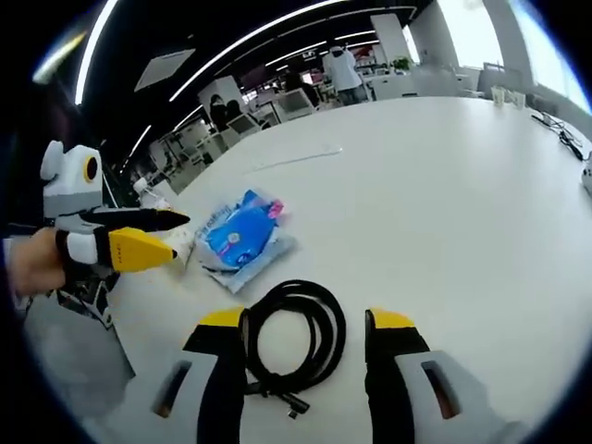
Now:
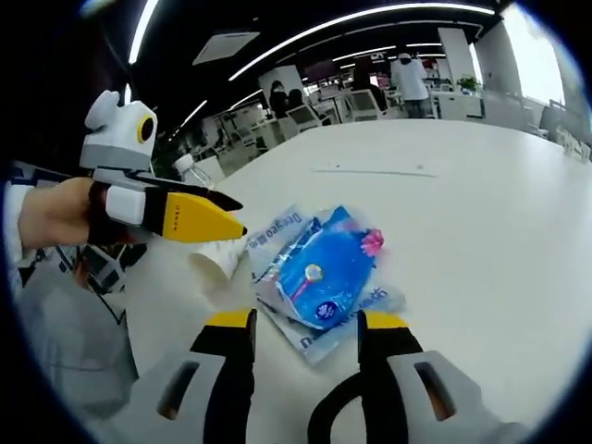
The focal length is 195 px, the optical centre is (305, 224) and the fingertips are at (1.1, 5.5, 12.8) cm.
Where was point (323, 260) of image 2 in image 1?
[240, 228]
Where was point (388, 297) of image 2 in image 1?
[282, 241]
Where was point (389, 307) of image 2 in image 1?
[284, 248]
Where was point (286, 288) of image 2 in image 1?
[214, 249]
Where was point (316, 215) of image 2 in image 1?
[237, 201]
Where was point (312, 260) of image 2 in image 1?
[232, 230]
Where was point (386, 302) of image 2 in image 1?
[280, 245]
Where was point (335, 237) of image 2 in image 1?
[249, 212]
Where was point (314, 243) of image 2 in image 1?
[233, 219]
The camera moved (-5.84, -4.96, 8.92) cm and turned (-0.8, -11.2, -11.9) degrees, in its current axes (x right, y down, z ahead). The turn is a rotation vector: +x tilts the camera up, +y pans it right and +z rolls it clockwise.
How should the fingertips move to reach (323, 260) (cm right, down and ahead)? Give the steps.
In image 1: (240, 228)
Lens distortion: small
Without the rotation = (240, 228) rotated by (0.8, 11.2, 11.9) degrees = (281, 216)
Shift in y = 216 − 260 = -44 px
Pixels from centre = 216 − 224 = -8 px
Depth = (focal length × move down − pixels from centre × move ahead) ÷ shift = (195 × (-4.96) − (-8) × 8.92) ÷ (-44) = (-967.2 − (-71.36)) ÷ (-44) = -895.84 ÷ (-44) = 20.4 cm
Right of the camera = (x − centre x) × depth ÷ focal length = (323 − 305) × 20.4 ÷ 195 = 1.9 cm
Down from the camera = (y − centre y) × depth ÷ focal length = (260 − 224) × 20.4 ÷ 195 = 3.8 cm
Offset = (right, down, depth) − fingertips = (1.9, 3.8, 20.4) − (1.1, 5.5, 12.8) = (0.8, -1.7, 7.6) cm
Would closing now pinch that exact spot? no
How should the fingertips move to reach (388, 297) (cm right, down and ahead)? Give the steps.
In image 1: (282, 241)
Lens distortion: too large to triangulate
Depth by eye ≈ 15.7 cm
Right of the camera ≈ 7.5 cm
Down from the camera ≈ 6.6 cm
Offset = (right, down, depth) − fingertips = (7.5, 6.6, 15.7) − (1.1, 5.5, 12.8) = (6.4, 1.1, 2.9) cm
Would closing now pinch that exact spot? no
